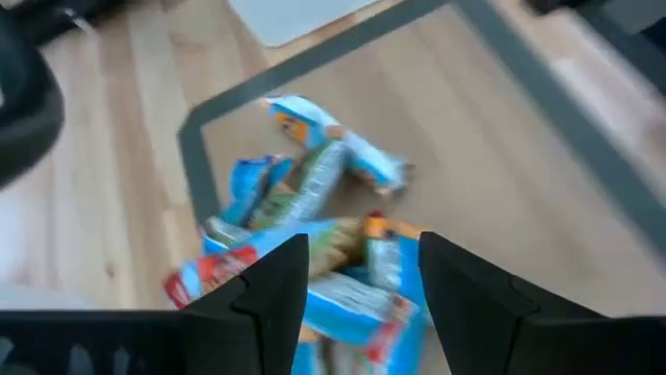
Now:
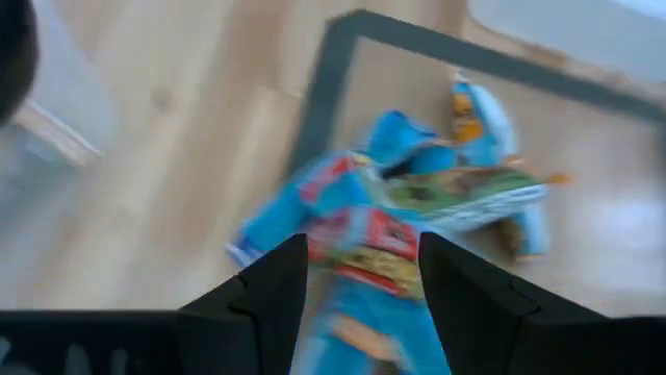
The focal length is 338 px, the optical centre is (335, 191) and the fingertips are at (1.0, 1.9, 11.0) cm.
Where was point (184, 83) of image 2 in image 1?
[116, 249]
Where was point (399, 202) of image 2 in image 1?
[257, 226]
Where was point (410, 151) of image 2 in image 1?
[258, 182]
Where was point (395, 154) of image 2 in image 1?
[249, 193]
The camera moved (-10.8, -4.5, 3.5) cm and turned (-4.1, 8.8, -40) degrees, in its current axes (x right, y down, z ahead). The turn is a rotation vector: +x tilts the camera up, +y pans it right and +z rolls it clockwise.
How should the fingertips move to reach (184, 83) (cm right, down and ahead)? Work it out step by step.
In image 1: (116, 249)
Lens distortion: small
Corrected for the turn = (116, 249) rotated by (4.1, -8.8, 40) degrees = (60, 39)
Disparity in x = 60 - 184 = -124 px
Pixels from centre = 60 - 335 = -275 px
Depth = (focal length · move right - pixels from centre · move ahead) / disparity = (338 · (-10.8) - (-275) · 3.5) / (-124) = (-3650.4 - (-962.5)) / (-124) = -2687.9 / (-124) = 21.7 cm
Right of the camera = (x - centre x) · depth / focal length = (184 - 335) · 21.7 / 338 = -9.7 cm
Down from the camera = (y - centre y) · depth / focal length = (83 - 191) · 21.7 / 338 = -6.9 cm
Offset = (right, down, depth) - fingertips = (-9.7, -6.9, 21.7) - (1.0, 1.9, 11.0) = (-10.7, -8.8, 10.7) cm
Between the fingers? no
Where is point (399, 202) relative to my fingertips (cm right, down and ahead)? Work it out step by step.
In image 1: (257, 226)
Lens distortion: small
Corrected for the turn = (257, 226) rotated by (4.1, -8.8, 40) degrees = (208, 125)
Disparity in x = 208 - 399 = -191 px
Pixels from centre = 208 - 335 = -127 px
Depth = (focal length · move right - pixels from centre · move ahead) / disparity = (338 · (-10.8) - (-127) · 3.5) / (-191) = (-3650.4 - (-444.5)) / (-191) = -3205.9 / (-191) = 16.8 cm
Right of the camera = (x - centre x) · depth / focal length = (399 - 335) · 16.8 / 338 = 3.2 cm
Down from the camera = (y - centre y) · depth / focal length = (202 - 191) · 16.8 / 338 = 0.5 cm
Offset = (right, down, depth) - fingertips = (3.2, 0.5, 16.8) - (1.0, 1.9, 11.0) = (2.2, -1.4, 5.8) cm
Between the fingers? no
